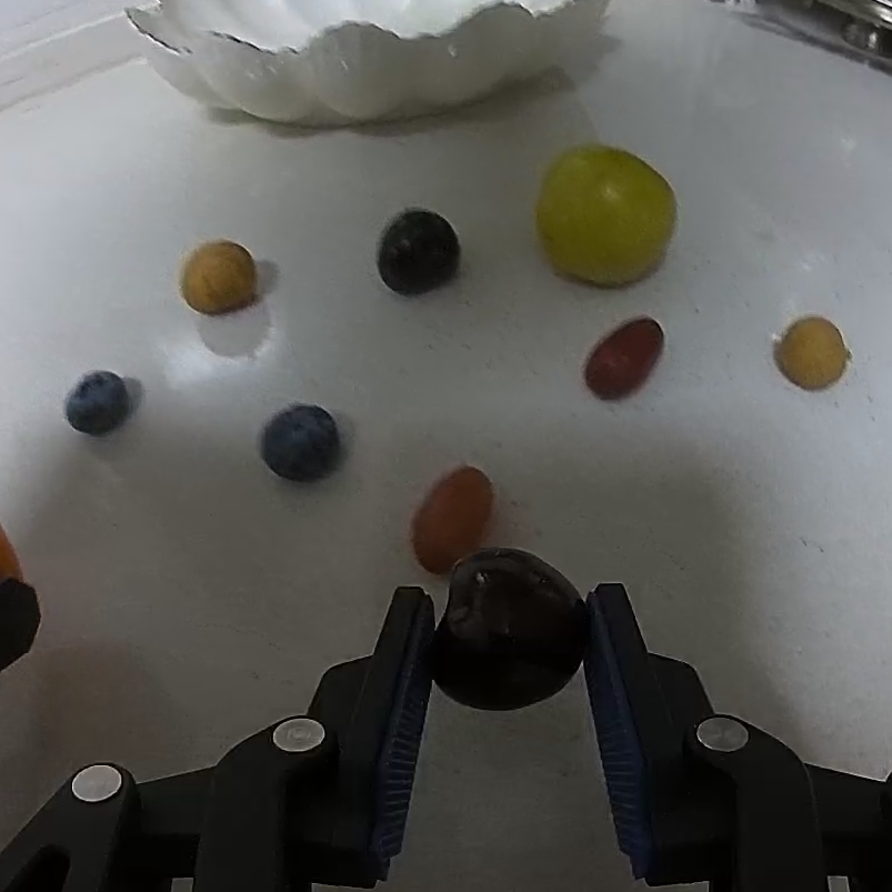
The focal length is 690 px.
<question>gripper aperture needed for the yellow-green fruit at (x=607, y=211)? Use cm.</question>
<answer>4.6 centimeters</answer>
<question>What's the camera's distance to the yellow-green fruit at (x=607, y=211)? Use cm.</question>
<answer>21.1 centimeters</answer>
